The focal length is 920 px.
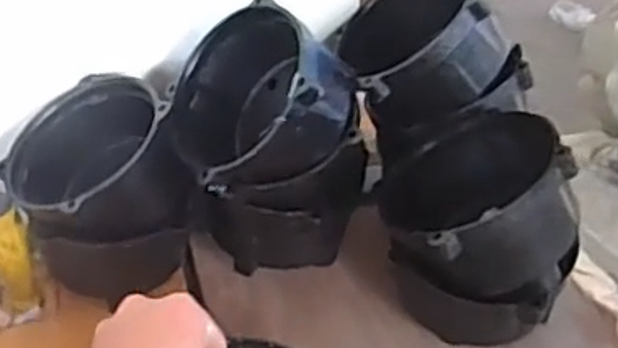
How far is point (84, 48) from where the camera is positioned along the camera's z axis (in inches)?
29.25

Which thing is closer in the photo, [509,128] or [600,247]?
[509,128]

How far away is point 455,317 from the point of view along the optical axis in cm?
64.3

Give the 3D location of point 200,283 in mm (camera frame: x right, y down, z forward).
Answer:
(-86, 87, 728)

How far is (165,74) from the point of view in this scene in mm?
737

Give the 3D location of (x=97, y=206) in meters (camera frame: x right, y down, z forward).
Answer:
(-0.144, 0.022, 0.620)

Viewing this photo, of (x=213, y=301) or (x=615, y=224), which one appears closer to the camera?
(x=213, y=301)

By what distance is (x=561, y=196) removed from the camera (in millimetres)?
605

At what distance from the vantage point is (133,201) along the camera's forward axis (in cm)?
64.2

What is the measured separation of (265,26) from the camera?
2.272 feet

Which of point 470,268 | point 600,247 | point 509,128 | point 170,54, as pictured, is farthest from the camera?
point 600,247

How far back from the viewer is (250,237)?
26.95 inches

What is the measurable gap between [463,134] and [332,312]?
0.17 metres

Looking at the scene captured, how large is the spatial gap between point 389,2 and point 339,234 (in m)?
0.19

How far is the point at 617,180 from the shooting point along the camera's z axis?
1597 millimetres

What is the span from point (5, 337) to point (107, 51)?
0.795 feet

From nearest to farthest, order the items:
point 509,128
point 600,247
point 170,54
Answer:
point 509,128, point 170,54, point 600,247

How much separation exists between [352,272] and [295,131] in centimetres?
16.9

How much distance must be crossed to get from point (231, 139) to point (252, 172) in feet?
0.36

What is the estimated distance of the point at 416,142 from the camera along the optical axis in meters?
0.69

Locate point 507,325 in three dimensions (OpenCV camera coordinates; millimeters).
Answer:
(133, 102, 629)

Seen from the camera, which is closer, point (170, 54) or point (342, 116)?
point (342, 116)

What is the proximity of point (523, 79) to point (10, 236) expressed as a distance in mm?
394
